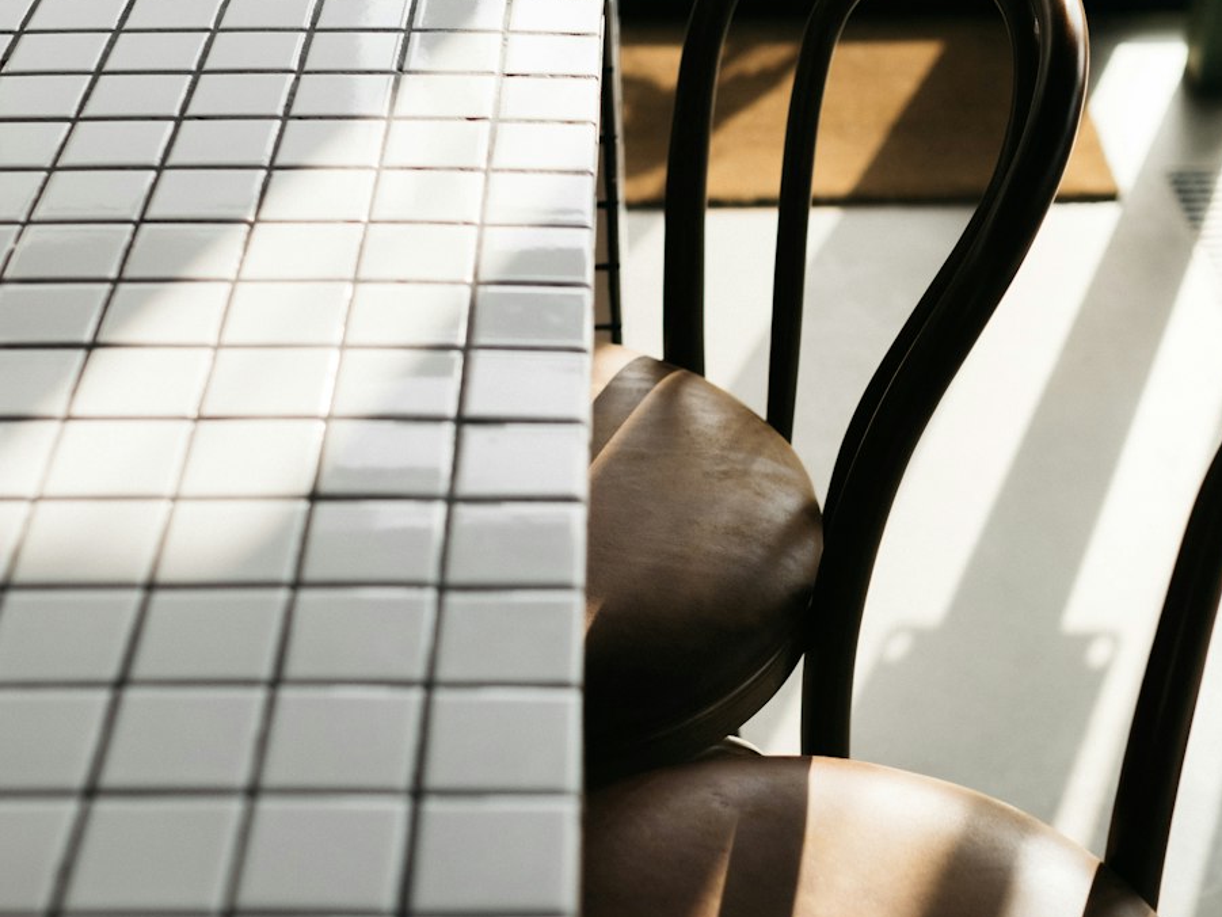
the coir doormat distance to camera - 3.21 m.
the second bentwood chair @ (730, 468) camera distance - 1.72 m.
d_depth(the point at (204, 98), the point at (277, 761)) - 0.37 m.
